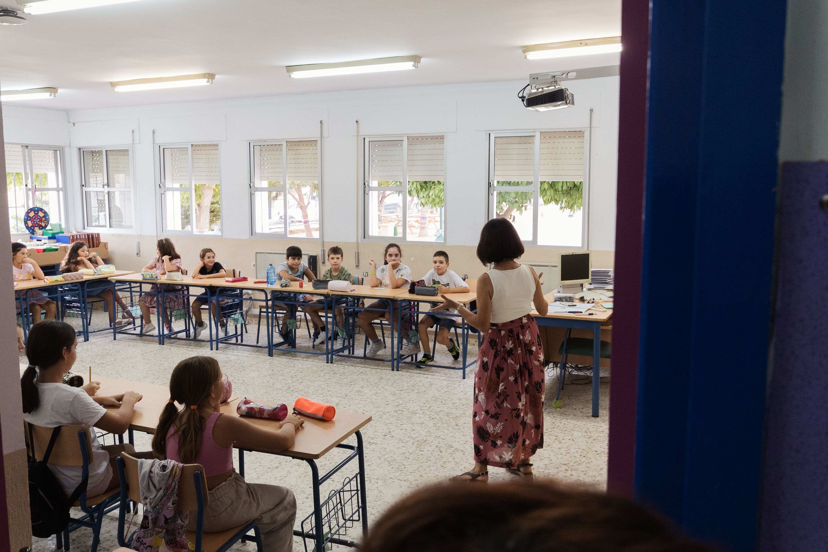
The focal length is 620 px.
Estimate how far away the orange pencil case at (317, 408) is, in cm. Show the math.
Opposite edges: (294, 403), (335, 415)
Physical span ≈ 20.9 cm
Span in pixels = √((335 - 294)² + (415 - 403)²) = 43 px
Distance = focal length · physical span / span in pixels = 620 · 20.9 / 43 = 301.3 cm
